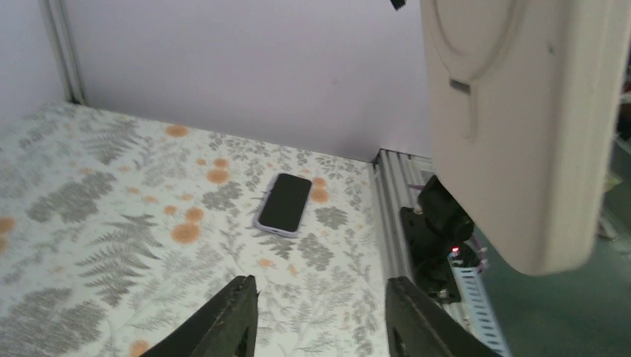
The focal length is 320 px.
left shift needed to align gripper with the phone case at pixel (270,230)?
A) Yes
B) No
A
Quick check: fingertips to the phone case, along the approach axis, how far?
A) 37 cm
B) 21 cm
A
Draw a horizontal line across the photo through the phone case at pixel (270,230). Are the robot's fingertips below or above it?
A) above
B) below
B
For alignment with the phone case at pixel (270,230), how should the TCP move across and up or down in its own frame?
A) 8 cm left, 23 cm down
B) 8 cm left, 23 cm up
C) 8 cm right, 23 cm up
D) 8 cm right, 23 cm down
A
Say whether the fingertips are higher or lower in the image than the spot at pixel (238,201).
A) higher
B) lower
B
